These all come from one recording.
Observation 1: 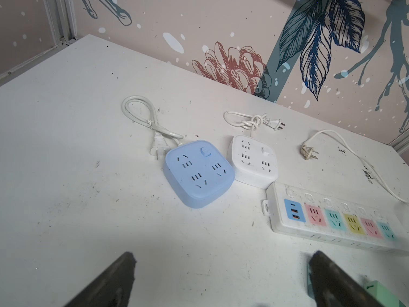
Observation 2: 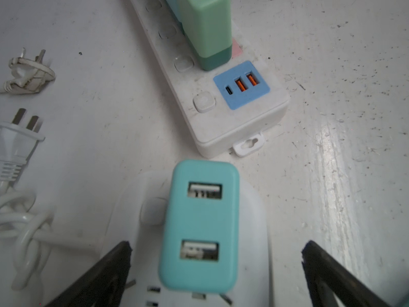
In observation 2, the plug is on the left.
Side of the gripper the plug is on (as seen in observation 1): right
